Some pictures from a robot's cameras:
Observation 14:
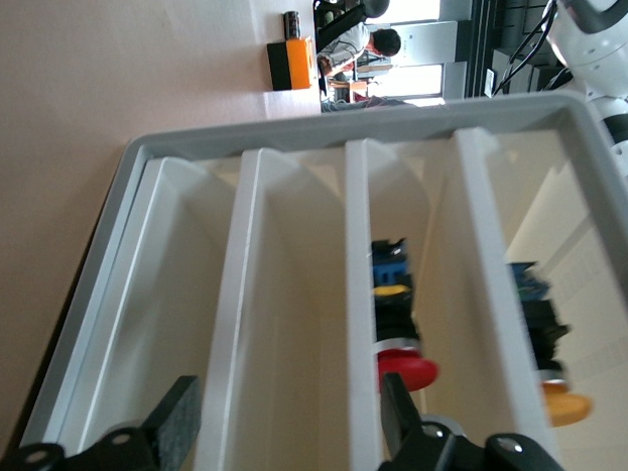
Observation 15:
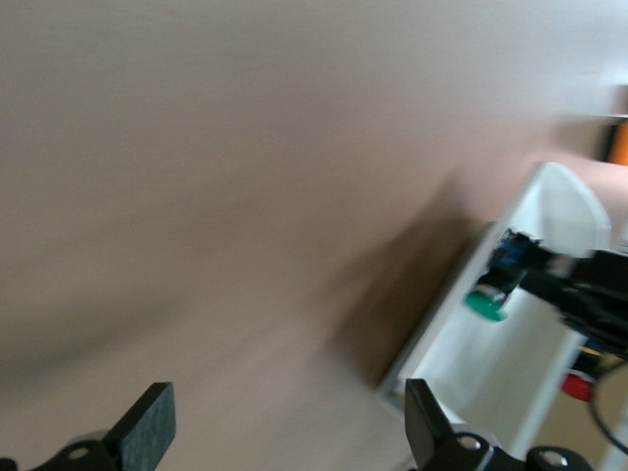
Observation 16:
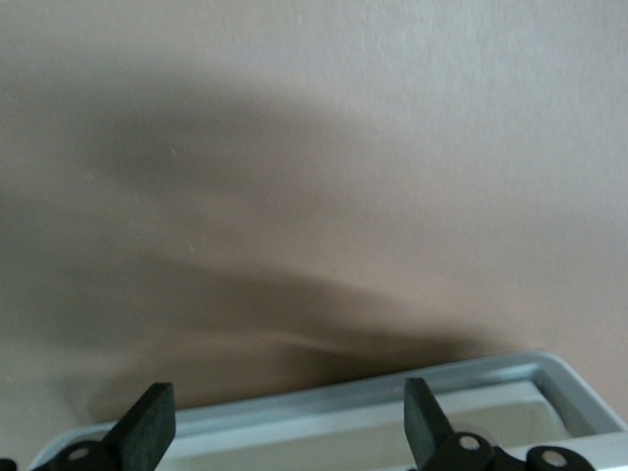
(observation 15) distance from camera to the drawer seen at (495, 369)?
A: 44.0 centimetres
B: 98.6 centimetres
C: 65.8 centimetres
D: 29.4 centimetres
A
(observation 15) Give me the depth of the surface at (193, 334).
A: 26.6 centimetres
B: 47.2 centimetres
A
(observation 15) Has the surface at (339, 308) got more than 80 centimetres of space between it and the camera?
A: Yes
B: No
B
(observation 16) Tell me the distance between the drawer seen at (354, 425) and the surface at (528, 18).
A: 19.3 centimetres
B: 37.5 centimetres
A
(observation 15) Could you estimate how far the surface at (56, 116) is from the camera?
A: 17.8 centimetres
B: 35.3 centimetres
A
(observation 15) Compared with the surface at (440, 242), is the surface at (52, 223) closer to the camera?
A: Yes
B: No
A
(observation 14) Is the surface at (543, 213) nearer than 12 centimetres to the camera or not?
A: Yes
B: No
B
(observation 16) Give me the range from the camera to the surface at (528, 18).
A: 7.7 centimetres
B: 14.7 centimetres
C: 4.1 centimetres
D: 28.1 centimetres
B
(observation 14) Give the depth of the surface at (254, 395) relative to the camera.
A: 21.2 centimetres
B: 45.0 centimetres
A
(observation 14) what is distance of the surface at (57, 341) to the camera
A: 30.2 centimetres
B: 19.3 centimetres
B
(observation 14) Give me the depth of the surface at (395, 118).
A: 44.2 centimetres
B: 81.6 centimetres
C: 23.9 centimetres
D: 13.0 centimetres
C
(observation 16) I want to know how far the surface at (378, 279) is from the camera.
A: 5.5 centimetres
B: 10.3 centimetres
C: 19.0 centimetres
C
